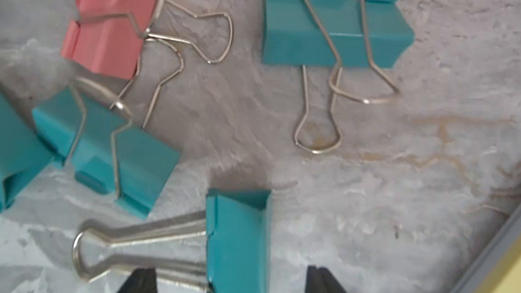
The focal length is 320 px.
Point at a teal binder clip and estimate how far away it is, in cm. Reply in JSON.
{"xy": [234, 223], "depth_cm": 11.8}
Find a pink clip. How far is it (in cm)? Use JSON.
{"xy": [103, 46], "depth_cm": 11.2}
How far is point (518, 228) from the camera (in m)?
0.128
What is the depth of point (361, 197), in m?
0.135
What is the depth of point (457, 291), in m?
0.134
